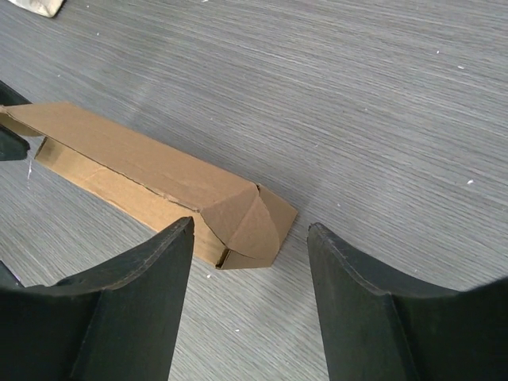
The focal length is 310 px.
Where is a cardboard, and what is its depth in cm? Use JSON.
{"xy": [159, 184], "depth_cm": 15.1}
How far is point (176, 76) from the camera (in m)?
0.326
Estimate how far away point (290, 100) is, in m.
0.277
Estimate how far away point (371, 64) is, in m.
0.260
